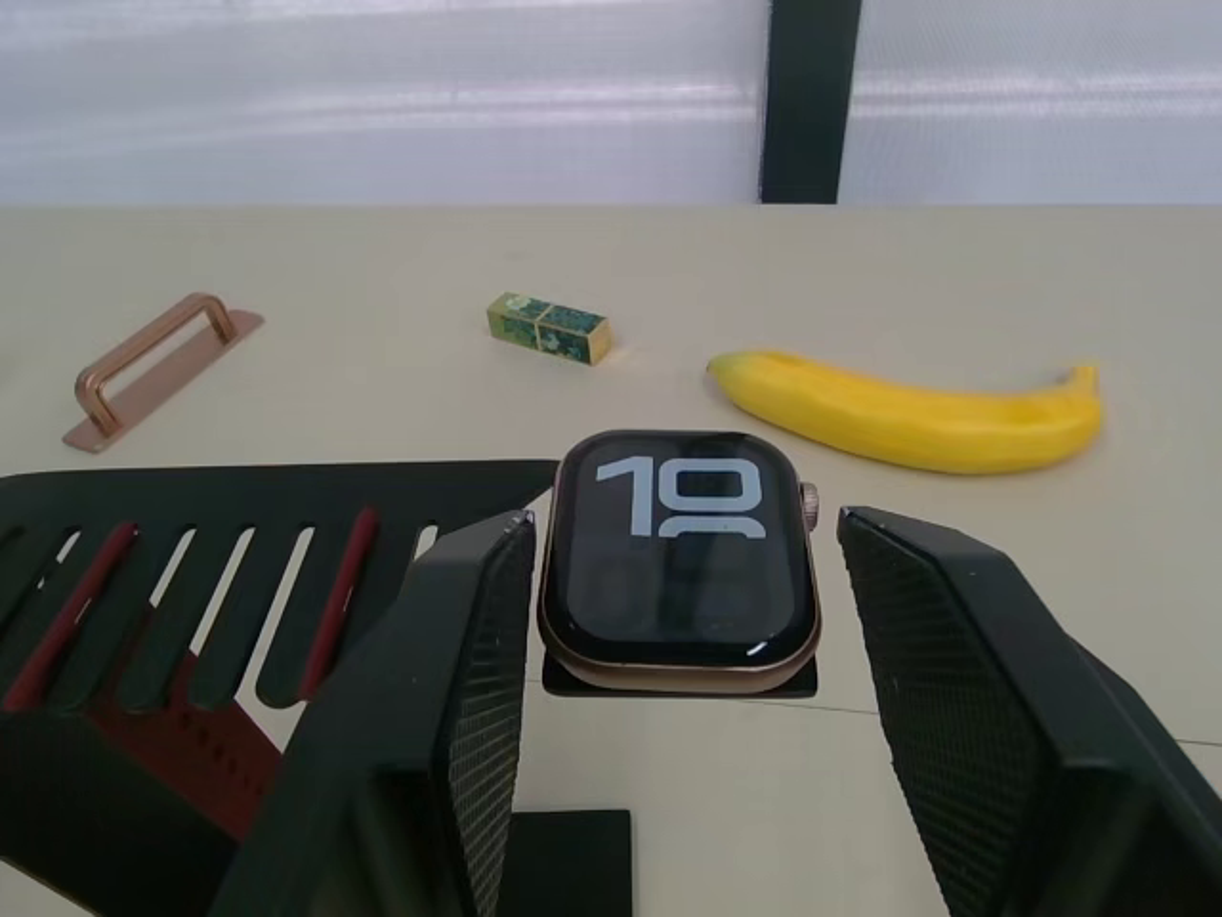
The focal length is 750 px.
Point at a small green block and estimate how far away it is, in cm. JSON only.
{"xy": [548, 325], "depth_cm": 42.3}
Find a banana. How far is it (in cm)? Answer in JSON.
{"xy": [900, 415], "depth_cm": 33.6}
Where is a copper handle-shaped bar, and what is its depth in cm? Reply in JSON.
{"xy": [153, 363], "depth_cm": 44.4}
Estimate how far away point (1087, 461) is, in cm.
34.4
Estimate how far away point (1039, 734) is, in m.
0.059
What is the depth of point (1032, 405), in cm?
33.2
